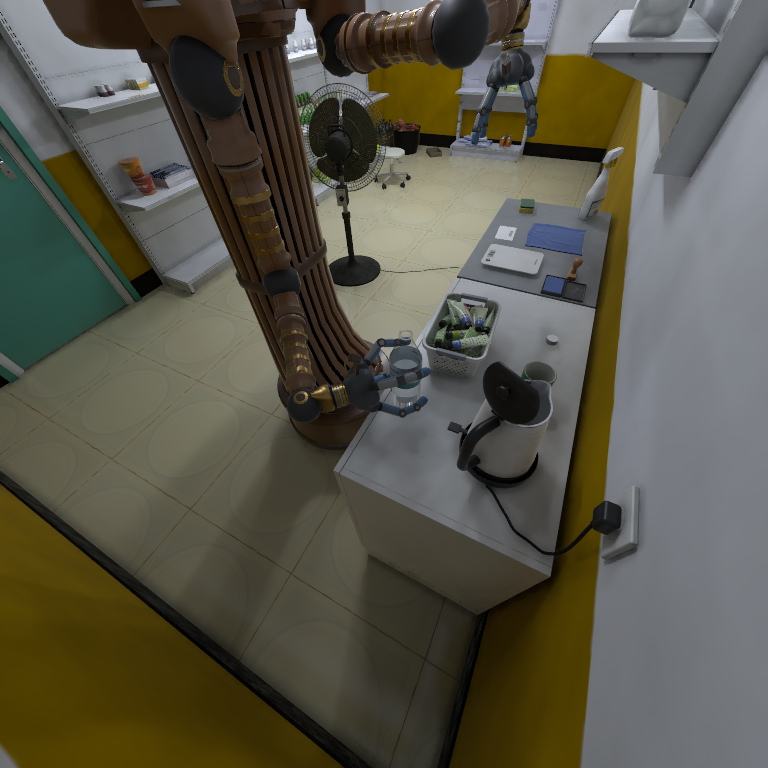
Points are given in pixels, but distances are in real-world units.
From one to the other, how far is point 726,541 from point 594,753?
0.276 m

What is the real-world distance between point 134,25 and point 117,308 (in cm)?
252.5

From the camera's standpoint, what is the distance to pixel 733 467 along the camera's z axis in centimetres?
30.3

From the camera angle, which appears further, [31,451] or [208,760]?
[31,451]

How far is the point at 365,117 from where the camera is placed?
7.052 ft

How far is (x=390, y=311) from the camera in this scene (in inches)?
95.90

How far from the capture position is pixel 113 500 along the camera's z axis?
1.598 m

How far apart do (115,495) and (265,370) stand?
0.983 m

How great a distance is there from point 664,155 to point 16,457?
2.945 m

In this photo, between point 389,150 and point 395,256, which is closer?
point 395,256

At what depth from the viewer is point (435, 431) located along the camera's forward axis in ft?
2.769

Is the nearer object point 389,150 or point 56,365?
point 56,365

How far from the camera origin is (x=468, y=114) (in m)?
4.432

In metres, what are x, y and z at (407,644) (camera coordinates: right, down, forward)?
(0.086, 0.955, 1.197)

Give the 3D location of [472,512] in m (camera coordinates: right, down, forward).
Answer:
(0.193, 0.280, 0.711)

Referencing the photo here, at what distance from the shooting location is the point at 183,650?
1.001m

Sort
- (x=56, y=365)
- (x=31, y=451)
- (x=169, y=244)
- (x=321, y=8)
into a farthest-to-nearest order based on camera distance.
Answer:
1. (x=169, y=244)
2. (x=56, y=365)
3. (x=31, y=451)
4. (x=321, y=8)

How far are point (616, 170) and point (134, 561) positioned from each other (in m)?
3.478

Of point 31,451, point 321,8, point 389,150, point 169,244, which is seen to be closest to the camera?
point 321,8

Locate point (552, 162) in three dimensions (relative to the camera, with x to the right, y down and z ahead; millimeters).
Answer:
(2188, -2876, 4242)

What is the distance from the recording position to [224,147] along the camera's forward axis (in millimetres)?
690

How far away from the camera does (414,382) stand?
79.9 centimetres

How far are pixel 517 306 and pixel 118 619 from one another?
1.560 metres
